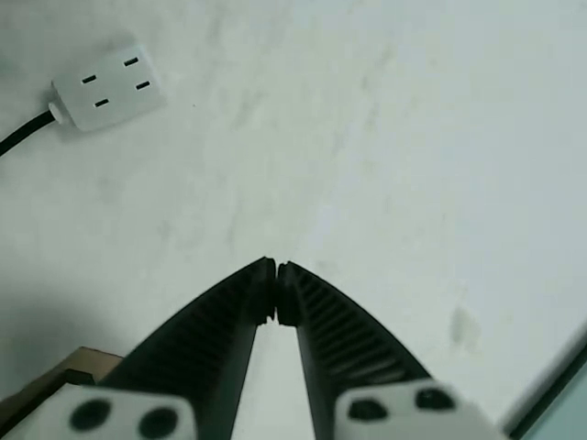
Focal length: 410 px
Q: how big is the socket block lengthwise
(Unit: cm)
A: 4.5
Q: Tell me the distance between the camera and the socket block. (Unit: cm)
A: 20.2
